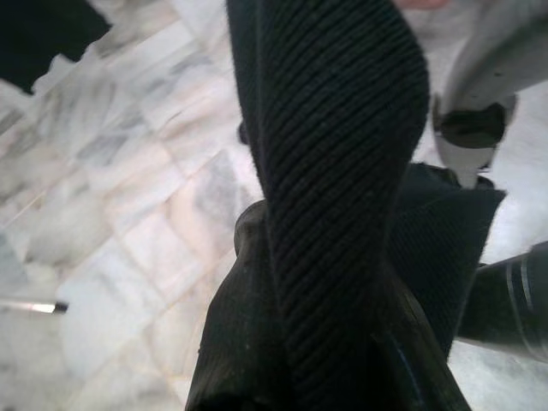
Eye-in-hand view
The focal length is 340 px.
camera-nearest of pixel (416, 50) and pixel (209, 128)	pixel (416, 50)
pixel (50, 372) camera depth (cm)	95.8
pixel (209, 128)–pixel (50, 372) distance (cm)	81.4
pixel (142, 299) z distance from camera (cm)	94.5
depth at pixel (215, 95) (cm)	102.2
